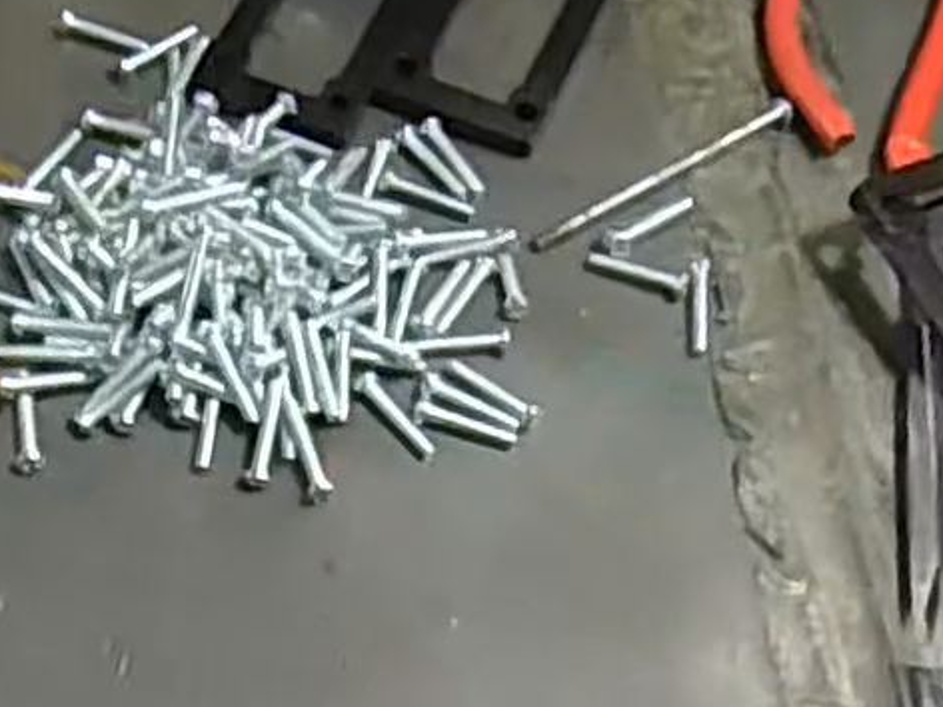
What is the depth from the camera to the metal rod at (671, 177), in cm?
33.6
